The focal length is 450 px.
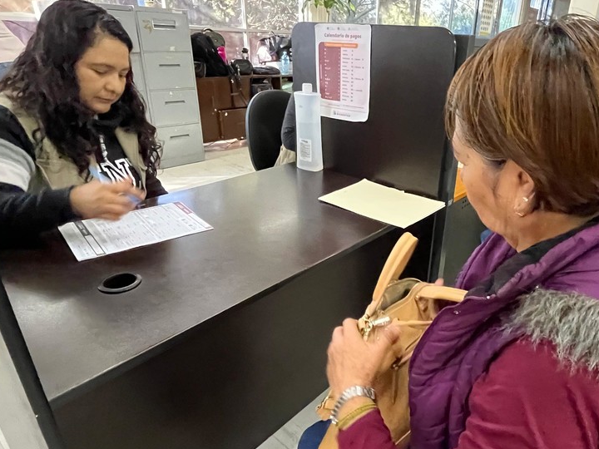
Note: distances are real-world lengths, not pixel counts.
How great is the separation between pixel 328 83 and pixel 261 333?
0.88 m

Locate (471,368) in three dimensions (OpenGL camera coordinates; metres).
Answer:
(0.21, -0.18, -0.52)

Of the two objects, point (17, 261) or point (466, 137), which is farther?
point (17, 261)

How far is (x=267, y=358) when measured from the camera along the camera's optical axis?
1.22 meters

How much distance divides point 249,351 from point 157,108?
3817 millimetres

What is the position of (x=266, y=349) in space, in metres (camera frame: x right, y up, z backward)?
(-0.07, -0.33, -1.20)

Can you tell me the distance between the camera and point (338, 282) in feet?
4.29

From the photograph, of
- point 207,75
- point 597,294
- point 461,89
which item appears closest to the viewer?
point 597,294

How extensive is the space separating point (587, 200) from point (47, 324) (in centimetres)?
87

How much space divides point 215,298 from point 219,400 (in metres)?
0.37

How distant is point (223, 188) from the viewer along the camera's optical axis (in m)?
1.50

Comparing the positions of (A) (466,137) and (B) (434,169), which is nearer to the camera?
(A) (466,137)

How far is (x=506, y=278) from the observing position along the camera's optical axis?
0.53 meters

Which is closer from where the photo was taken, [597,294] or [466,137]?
[597,294]

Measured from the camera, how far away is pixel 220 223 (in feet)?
4.07

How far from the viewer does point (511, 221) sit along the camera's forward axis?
571 mm

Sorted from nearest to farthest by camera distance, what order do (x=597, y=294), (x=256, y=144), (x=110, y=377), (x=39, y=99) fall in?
(x=597, y=294), (x=110, y=377), (x=39, y=99), (x=256, y=144)

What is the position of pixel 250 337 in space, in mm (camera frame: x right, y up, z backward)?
(-108, -278, -1137)

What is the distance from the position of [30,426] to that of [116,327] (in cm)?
19

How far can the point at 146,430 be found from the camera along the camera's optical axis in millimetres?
995

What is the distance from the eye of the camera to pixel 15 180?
46.5 inches

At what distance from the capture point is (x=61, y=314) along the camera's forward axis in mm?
875

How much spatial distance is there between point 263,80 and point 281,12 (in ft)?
4.21
